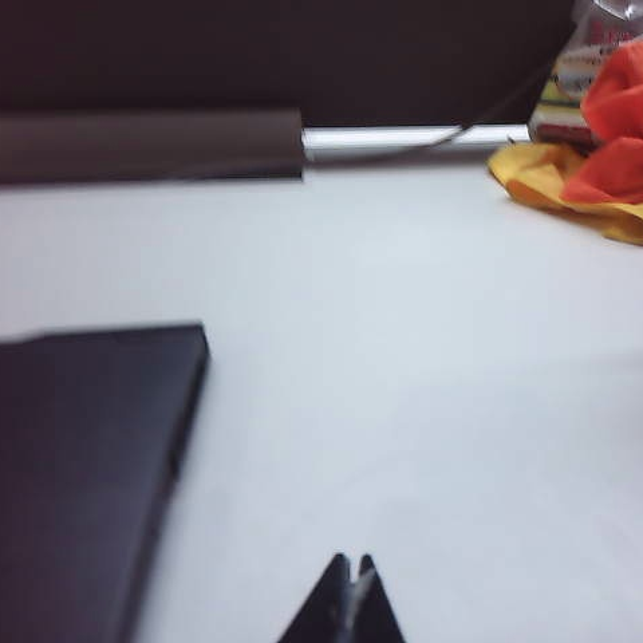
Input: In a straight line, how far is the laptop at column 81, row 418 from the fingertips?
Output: Close to 263 millimeters.
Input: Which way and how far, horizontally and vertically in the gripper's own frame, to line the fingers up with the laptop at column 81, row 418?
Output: Move 158 millimeters left and 122 millimeters down.
